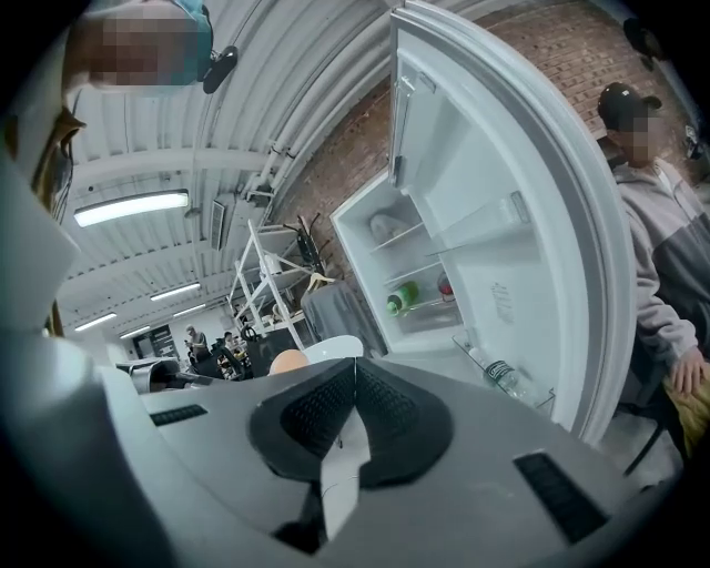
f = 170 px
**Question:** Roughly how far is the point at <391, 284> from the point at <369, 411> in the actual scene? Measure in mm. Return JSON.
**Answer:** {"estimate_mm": 959}

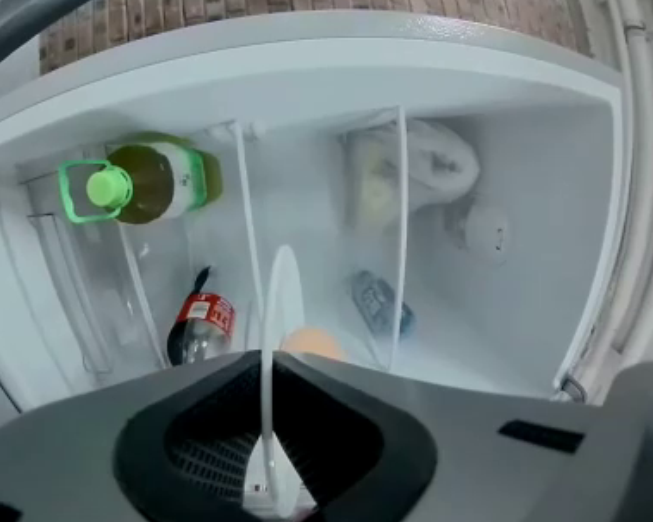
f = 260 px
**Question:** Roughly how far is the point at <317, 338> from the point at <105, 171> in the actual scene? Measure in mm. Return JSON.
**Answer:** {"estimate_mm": 218}

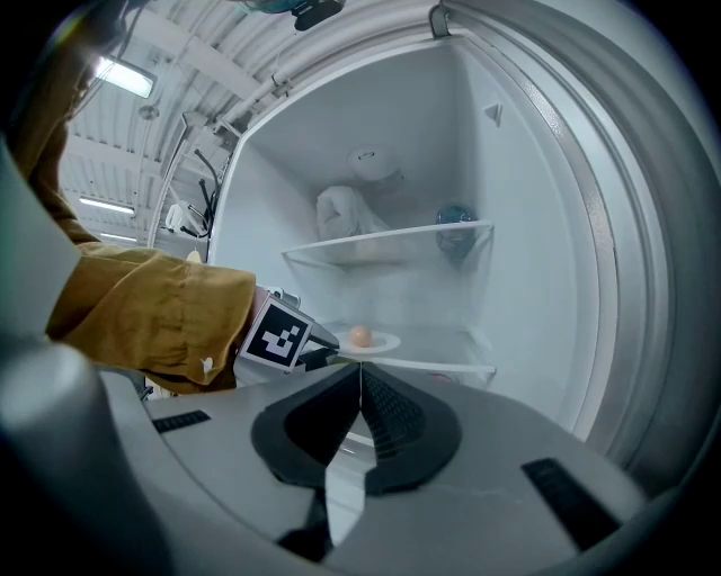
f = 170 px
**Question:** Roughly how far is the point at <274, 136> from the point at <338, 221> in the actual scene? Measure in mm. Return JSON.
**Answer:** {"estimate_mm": 250}

